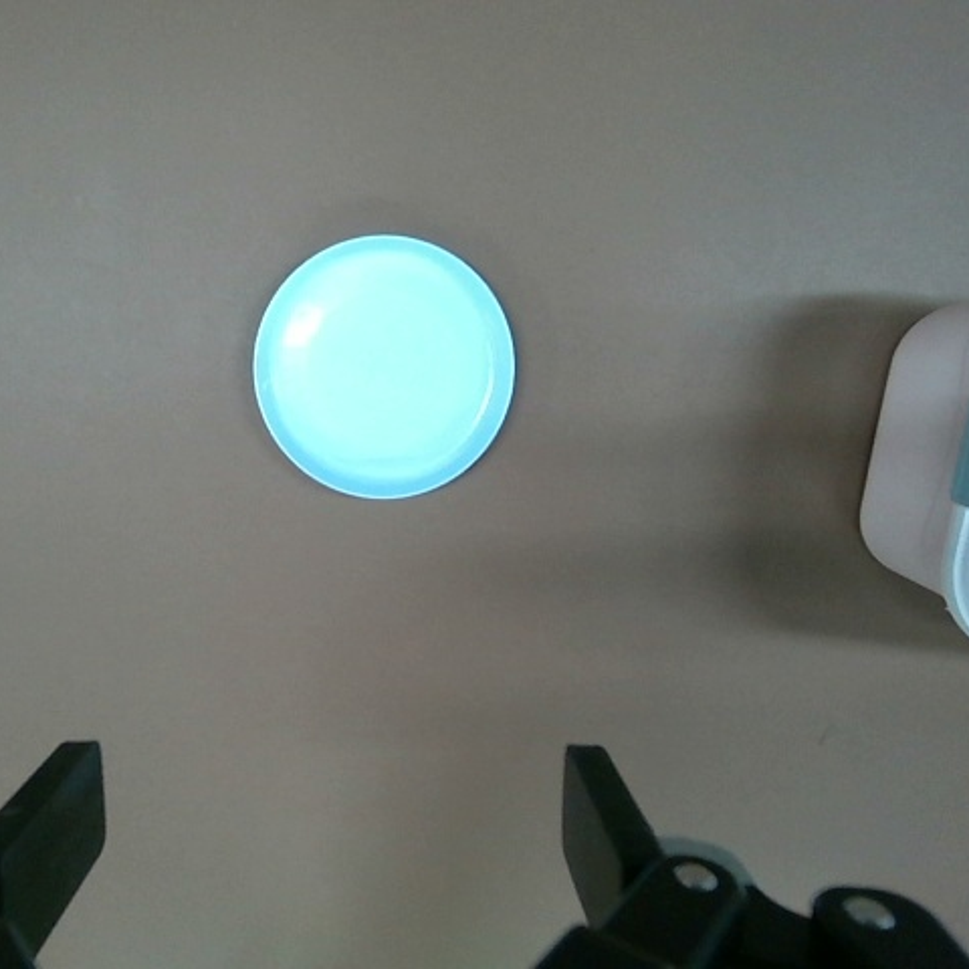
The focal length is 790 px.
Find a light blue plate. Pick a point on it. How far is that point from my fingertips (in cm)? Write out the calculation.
Where the fingertips would meet: pixel (332, 789), depth ≈ 16.4 cm
Light blue plate: pixel (382, 348), depth ≈ 56.8 cm
Forward = object depth - fingertip depth = 56.8 - 16.4 = 40.4 cm
Right of the fingertips ≈ 1.1 cm
Down from the fingertips ≈ -16.7 cm
Total distance = sqrt(forward^2 + right^2 + down^2) = sqrt(40.4^2 + 1.1^2 + (-16.7)^2) = 43.7 cm
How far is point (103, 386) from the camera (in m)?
0.579
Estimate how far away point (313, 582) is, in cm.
60.0
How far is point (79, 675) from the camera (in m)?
0.614
